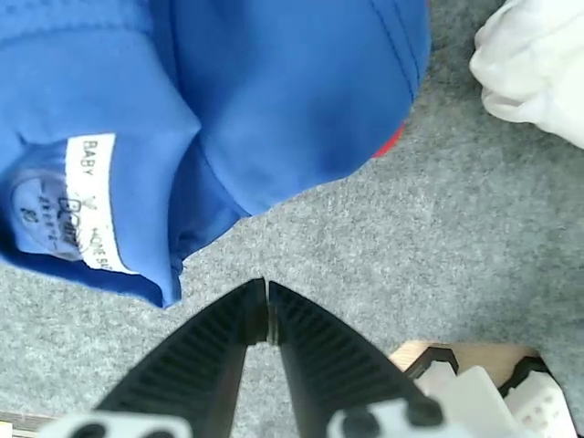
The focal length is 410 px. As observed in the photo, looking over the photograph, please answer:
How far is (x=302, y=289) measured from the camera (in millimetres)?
231

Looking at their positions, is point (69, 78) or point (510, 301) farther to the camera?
point (510, 301)

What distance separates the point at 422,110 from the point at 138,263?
14.6 cm

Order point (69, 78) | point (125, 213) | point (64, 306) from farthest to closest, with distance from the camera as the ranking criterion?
point (64, 306) → point (125, 213) → point (69, 78)

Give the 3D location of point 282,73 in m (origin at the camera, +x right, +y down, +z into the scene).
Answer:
(-0.003, -0.047, 0.133)

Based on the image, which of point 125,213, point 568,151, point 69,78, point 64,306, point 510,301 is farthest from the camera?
point 64,306

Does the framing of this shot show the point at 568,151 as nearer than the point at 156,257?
No

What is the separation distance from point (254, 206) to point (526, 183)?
137 mm

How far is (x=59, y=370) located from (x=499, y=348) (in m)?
0.27

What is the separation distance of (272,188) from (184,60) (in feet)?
0.20

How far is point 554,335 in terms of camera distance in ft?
0.75

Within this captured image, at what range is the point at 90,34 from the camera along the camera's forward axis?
0.08 meters

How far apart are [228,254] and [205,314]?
11.8cm

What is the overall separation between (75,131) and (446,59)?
0.552ft

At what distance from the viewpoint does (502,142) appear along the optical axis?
20.1cm

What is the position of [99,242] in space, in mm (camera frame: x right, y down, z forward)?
(-58, 7, 125)

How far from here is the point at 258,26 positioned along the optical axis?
12.7 centimetres

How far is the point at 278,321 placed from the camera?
0.382 ft

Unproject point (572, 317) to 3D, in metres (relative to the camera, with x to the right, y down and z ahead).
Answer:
(0.154, 0.053, 0.225)

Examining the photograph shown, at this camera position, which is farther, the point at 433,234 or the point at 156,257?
the point at 433,234

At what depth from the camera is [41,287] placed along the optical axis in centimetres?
24.3

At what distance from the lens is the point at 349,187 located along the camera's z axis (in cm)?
21.2

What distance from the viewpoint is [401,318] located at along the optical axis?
0.23m
